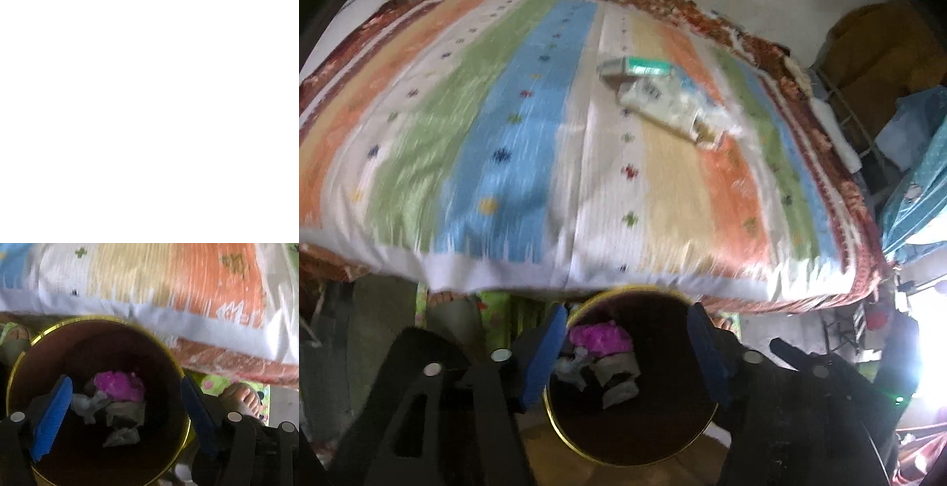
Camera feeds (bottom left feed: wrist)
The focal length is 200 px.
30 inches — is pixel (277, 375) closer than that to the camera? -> Yes
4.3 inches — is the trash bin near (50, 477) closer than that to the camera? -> No
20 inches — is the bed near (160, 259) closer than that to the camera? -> Yes
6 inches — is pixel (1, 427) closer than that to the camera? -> Yes
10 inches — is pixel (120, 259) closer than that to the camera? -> Yes
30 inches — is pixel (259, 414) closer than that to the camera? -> Yes
